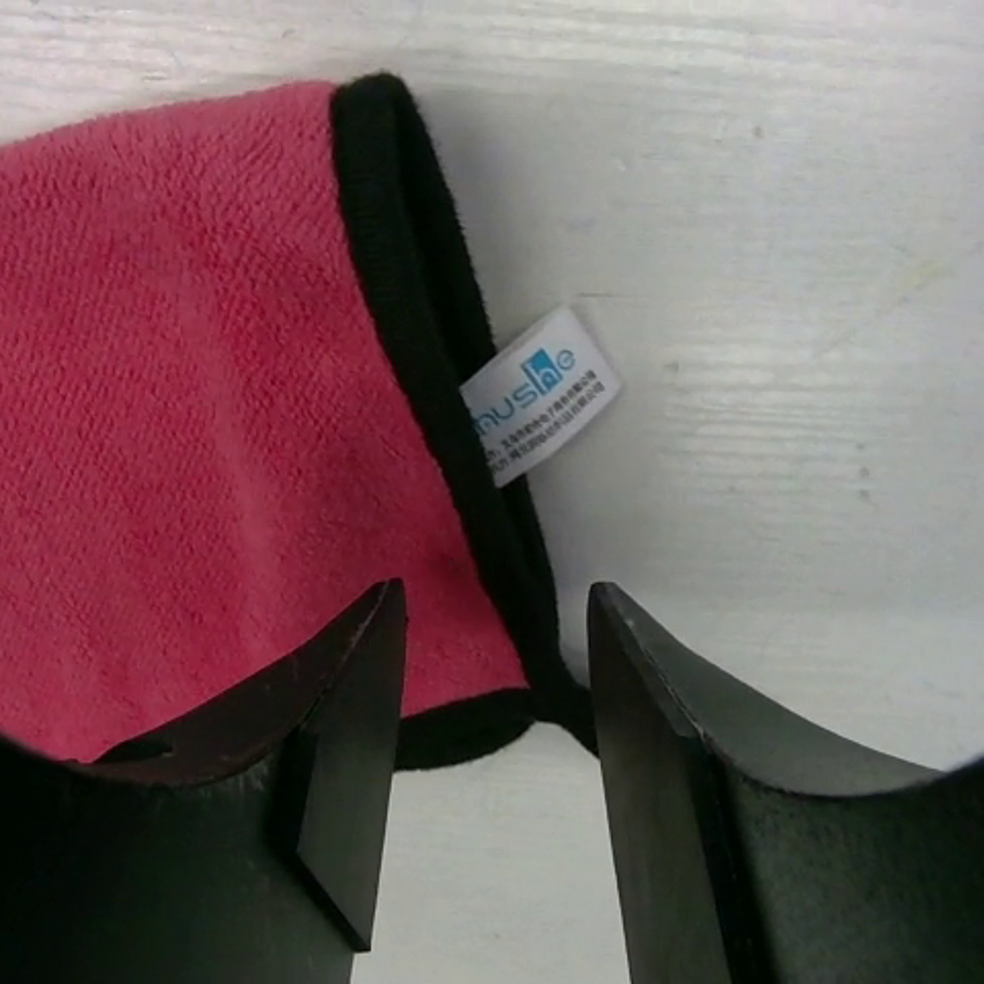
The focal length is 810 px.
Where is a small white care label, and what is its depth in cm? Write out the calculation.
Location: (534, 398)
Edges: (500, 354), (567, 439)
Apparent span = √((567 − 500)² + (439 − 354)²) = 108 px
Actual span ≈ 2.1 cm
Distance from the camera = focal length × actual span ÷ apparent span = 810 × 2.1 ÷ 108 = 15.8 cm
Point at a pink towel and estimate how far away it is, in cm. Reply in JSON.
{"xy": [150, 353], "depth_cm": 14.6}
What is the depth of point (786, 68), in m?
0.132
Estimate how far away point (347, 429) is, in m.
0.143
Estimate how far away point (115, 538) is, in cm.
16.4
